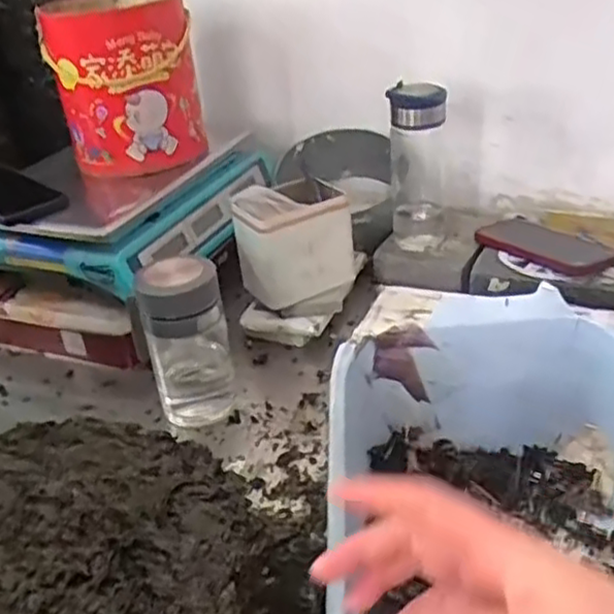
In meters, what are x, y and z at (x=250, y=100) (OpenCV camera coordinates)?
(-0.096, -0.350, 1.209)

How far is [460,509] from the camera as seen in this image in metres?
0.320

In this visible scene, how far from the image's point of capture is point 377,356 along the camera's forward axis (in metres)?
0.613

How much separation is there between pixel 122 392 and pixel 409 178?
47.9 centimetres

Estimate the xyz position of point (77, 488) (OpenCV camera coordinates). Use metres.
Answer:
(-0.129, 0.102, 0.405)

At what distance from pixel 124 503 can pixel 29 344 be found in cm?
55.4

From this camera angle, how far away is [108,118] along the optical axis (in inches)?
32.99

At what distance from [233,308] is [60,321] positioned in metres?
0.230

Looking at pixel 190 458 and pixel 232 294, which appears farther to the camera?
pixel 232 294

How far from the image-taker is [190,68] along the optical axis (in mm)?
872

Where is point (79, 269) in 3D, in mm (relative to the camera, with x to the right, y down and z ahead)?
(-247, -40, 781)

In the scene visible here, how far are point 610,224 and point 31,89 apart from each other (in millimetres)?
877

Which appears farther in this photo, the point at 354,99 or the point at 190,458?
the point at 354,99

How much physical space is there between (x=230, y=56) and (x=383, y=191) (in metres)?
0.337

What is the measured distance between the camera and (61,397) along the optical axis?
2.583 ft

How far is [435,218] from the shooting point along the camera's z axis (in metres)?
0.961

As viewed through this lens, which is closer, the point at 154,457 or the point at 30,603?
the point at 30,603

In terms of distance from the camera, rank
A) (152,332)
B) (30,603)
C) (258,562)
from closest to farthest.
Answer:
(30,603), (258,562), (152,332)

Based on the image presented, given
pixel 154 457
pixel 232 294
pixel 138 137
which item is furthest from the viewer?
pixel 232 294

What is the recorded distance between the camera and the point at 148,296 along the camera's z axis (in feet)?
2.203

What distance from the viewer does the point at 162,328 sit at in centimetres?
67.7

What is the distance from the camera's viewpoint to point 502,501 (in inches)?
23.27

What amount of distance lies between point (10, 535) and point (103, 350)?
1.560 ft
